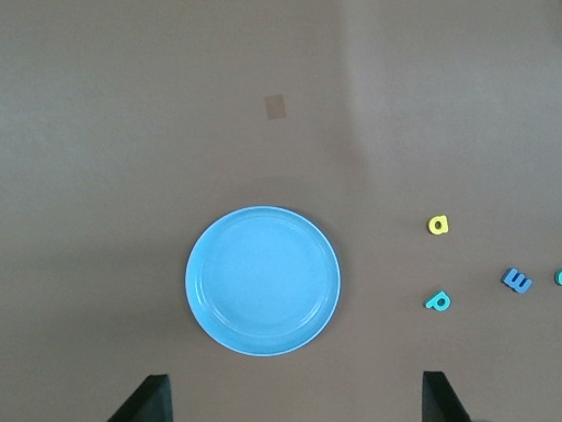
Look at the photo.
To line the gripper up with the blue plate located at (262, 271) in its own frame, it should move 7.4 centimeters left and 4.0 centimeters down.
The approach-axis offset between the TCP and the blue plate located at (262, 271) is 39.7 centimeters.
